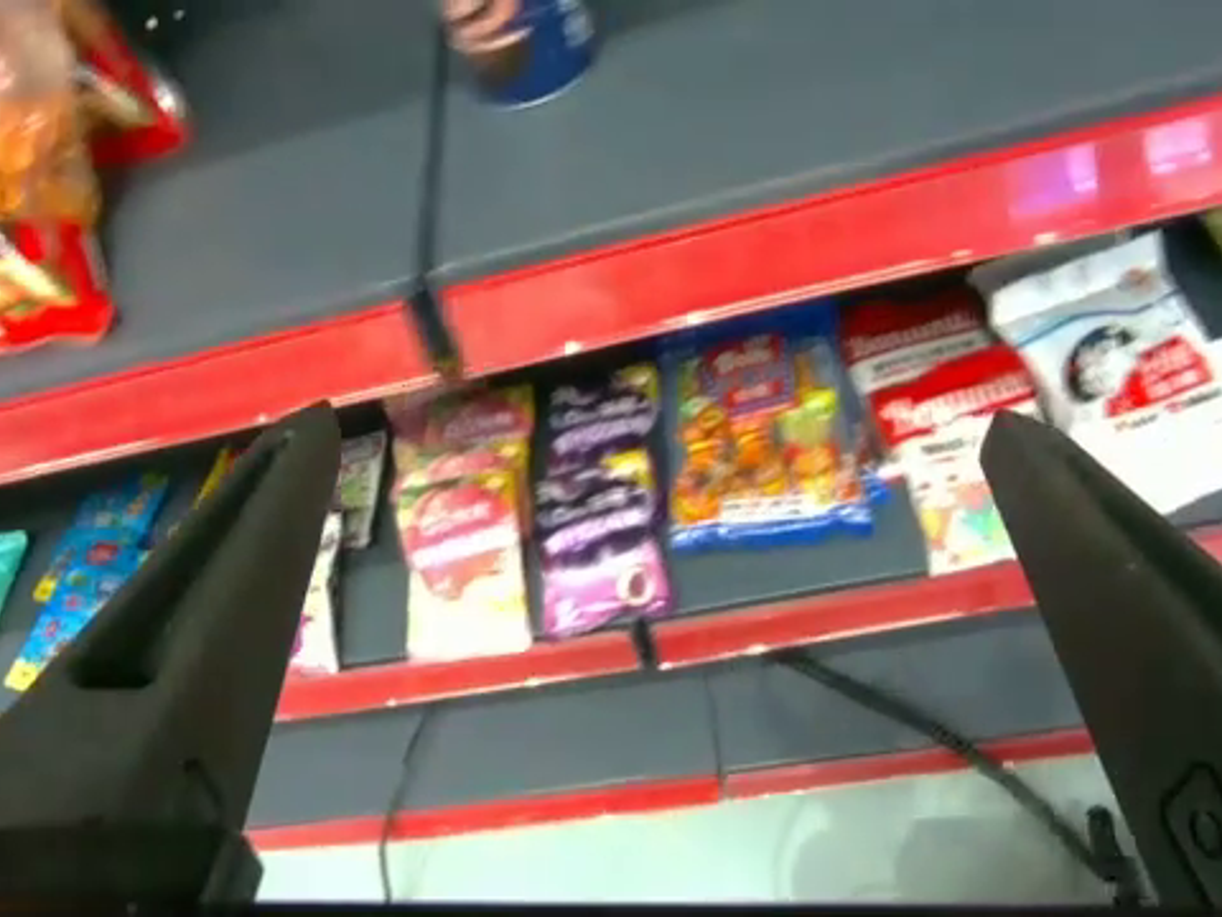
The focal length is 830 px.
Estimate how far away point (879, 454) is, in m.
0.68
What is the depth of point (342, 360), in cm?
36.5
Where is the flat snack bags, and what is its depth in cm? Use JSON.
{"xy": [607, 485], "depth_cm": 72.9}
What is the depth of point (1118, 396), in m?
0.62
